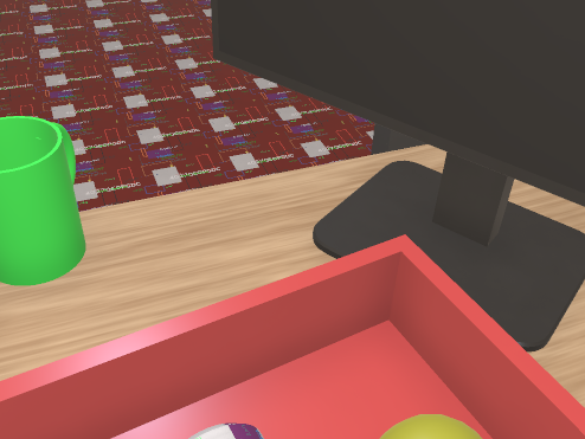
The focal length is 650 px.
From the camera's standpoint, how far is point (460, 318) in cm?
41.9

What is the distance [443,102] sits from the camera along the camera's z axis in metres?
0.511

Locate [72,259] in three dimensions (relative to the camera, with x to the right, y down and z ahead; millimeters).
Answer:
(-180, 33, 541)

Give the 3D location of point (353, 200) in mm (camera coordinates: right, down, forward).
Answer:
(58, -18, 613)

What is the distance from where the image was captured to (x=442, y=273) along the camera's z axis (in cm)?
44.3

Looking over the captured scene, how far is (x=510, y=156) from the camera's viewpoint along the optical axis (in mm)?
497

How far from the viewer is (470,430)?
353 millimetres

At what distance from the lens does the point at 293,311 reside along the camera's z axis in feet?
1.437

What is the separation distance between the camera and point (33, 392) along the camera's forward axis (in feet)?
1.193

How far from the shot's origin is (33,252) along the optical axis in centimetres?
51.0

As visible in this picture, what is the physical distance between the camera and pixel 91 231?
58.3 cm
